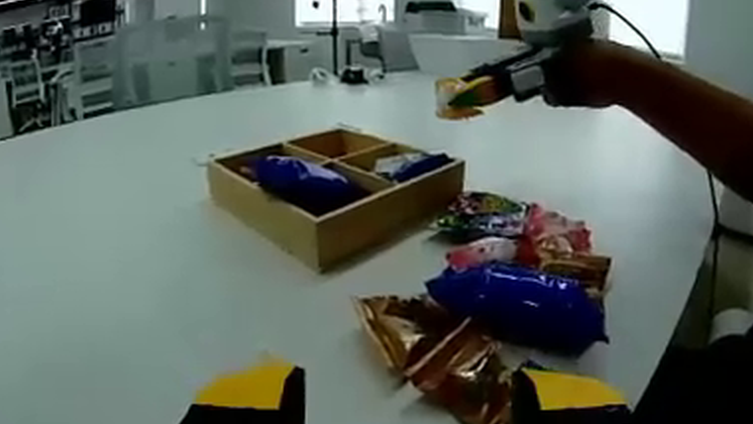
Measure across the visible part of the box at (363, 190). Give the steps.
Physical size ≈ 23.4 cm
Edges: (243, 220), (464, 166)
Apparent size = √((464 − 243)² + (220 − 166)²) = 228 px
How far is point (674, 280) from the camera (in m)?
0.304
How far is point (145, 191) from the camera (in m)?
0.451
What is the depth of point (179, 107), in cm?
91.9
